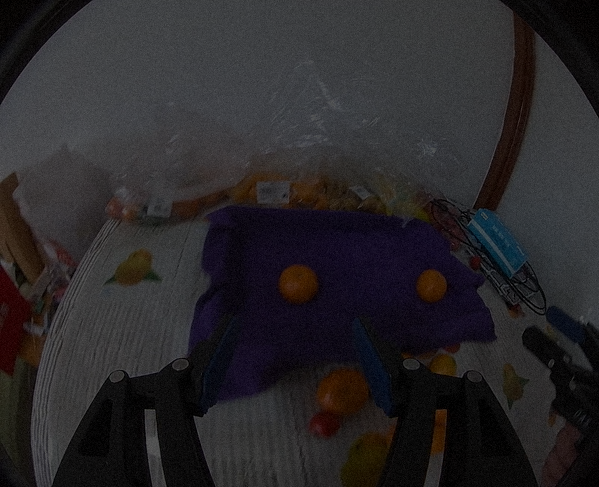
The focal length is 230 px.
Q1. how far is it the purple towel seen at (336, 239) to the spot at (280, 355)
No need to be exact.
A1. approximately 8 in

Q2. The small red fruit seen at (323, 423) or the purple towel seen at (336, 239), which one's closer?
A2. the small red fruit

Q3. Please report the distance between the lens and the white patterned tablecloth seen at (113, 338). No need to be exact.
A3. approximately 7 in

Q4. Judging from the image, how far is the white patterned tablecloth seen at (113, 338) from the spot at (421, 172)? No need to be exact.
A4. approximately 15 in

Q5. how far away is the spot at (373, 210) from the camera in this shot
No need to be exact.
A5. approximately 15 in

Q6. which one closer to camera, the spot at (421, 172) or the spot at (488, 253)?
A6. the spot at (421, 172)

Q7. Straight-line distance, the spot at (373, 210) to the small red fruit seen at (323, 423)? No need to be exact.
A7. approximately 14 in

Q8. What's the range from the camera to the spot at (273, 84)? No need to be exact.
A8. approximately 9 in

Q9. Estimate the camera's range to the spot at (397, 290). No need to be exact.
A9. approximately 11 in

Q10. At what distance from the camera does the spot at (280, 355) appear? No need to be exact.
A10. approximately 7 in

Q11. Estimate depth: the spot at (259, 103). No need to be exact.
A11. approximately 14 in

